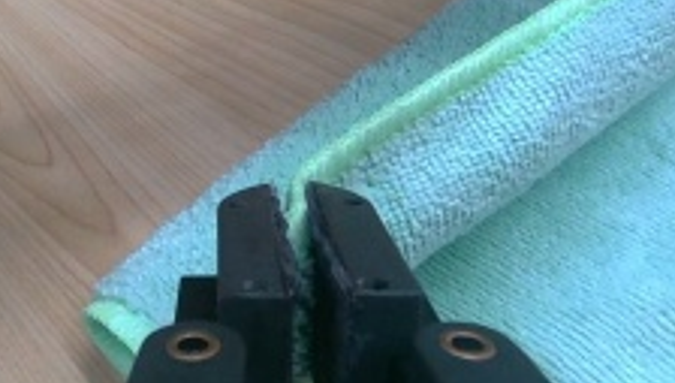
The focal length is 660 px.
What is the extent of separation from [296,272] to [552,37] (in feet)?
0.339

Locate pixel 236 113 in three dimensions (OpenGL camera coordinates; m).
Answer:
(-0.034, 0.026, -0.217)

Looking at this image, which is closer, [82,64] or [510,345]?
[510,345]

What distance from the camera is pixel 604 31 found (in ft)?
0.555

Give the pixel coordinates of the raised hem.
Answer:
[296,209]

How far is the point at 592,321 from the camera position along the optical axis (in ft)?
0.538

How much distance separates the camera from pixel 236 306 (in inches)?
3.02

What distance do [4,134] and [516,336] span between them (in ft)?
0.571

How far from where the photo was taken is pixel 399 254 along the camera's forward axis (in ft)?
0.283

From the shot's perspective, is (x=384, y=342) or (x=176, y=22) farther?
(x=176, y=22)

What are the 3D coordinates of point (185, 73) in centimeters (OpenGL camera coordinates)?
(-5.5, 4.2, -23.1)

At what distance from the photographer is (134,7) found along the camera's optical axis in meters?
0.262

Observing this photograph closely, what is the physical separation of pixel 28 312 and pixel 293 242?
104mm

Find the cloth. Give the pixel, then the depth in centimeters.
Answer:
[595, 94], 16.4 centimeters

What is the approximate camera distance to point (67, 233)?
183mm

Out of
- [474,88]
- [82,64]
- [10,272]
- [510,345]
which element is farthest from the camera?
[82,64]

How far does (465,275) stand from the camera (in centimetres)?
17.2

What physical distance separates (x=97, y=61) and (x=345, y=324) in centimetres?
19.5

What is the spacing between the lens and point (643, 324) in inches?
6.46
